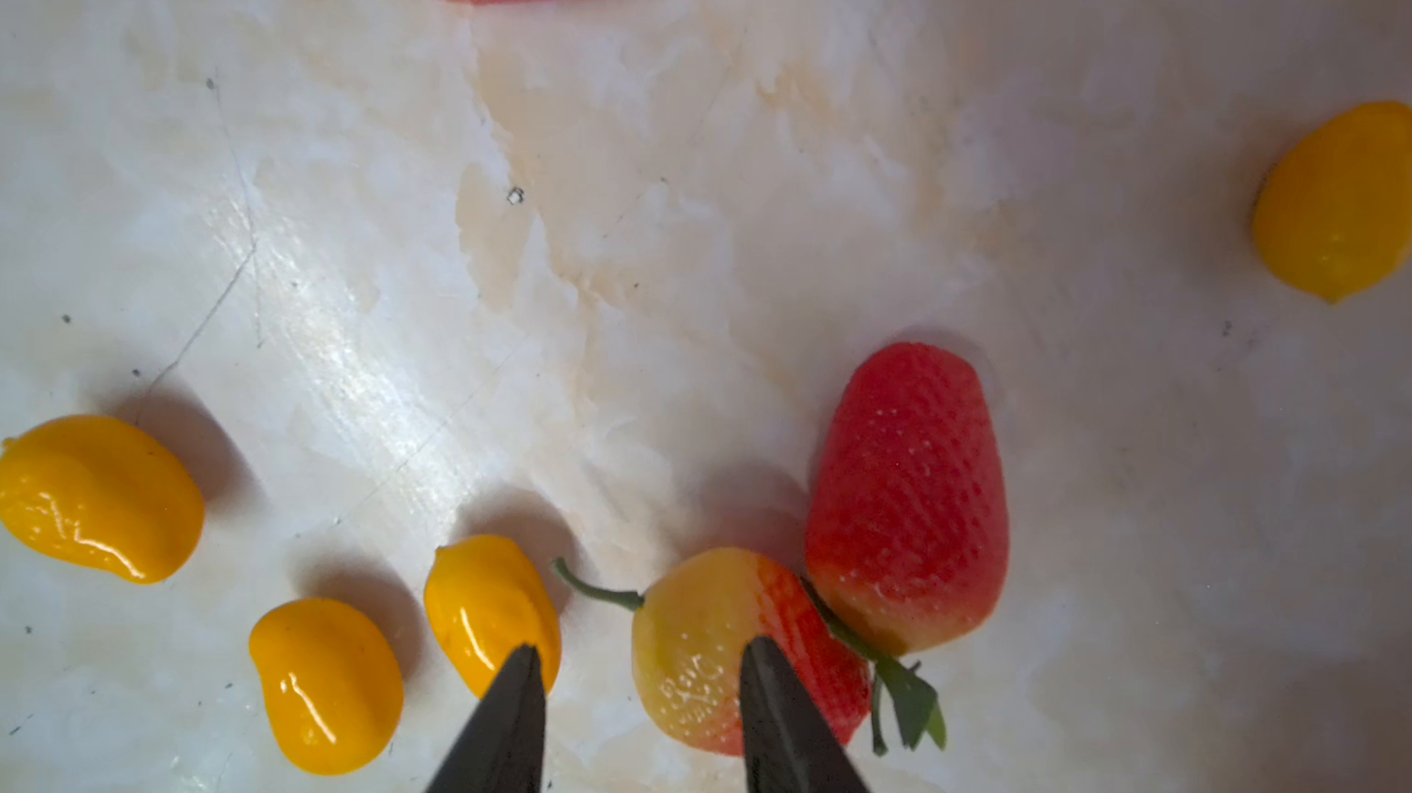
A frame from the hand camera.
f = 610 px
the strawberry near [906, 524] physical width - 3.8 cm
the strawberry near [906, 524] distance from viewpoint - 12.0 cm
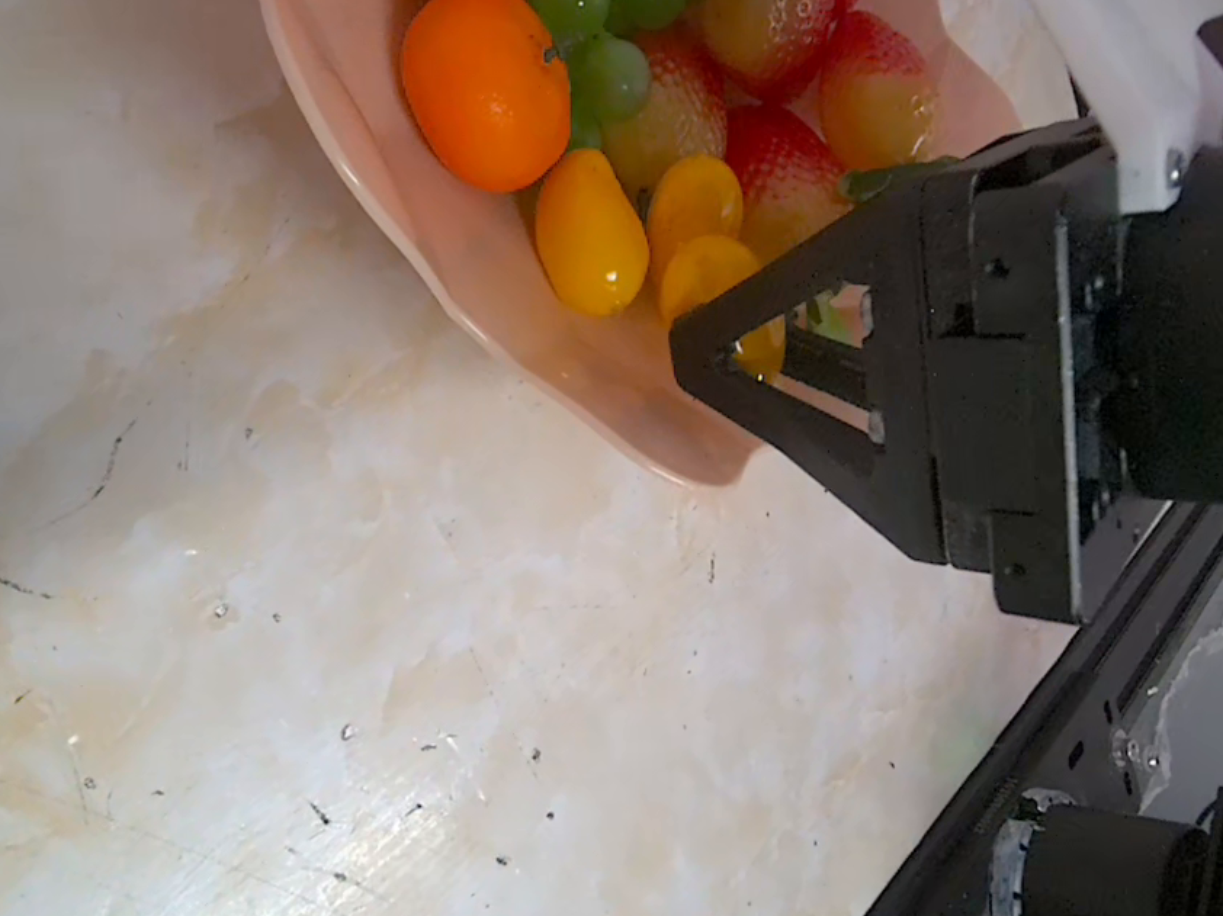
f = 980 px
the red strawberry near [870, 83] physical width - 3.1 cm
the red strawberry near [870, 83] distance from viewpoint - 26.7 cm
